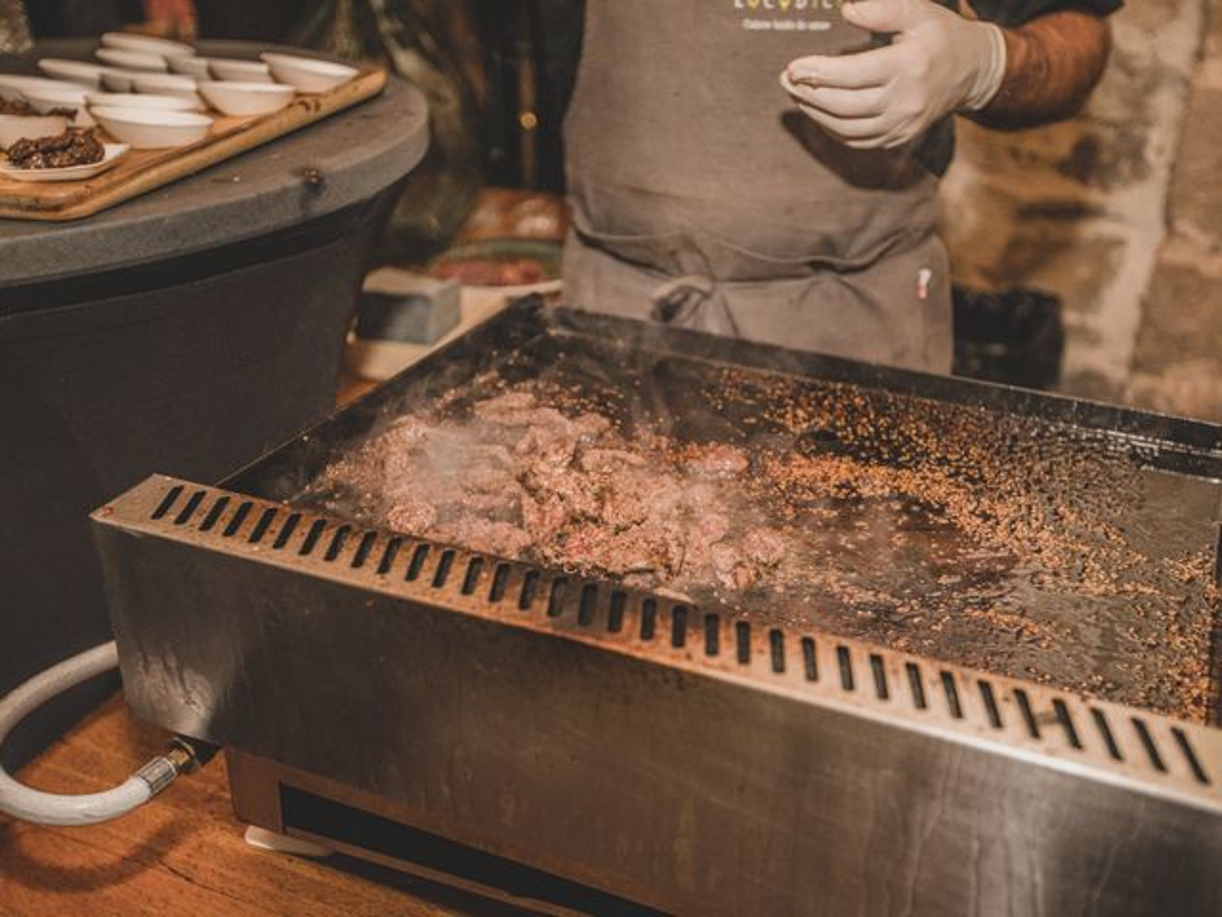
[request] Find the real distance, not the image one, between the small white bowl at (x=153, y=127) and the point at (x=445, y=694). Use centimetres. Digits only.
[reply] 65
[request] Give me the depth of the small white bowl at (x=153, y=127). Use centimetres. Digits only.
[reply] 141
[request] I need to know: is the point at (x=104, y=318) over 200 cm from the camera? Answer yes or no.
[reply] no
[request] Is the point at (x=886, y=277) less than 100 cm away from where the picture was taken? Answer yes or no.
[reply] no
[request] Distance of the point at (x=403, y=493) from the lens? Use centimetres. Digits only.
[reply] 135
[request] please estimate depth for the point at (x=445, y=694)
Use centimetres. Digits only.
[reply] 112
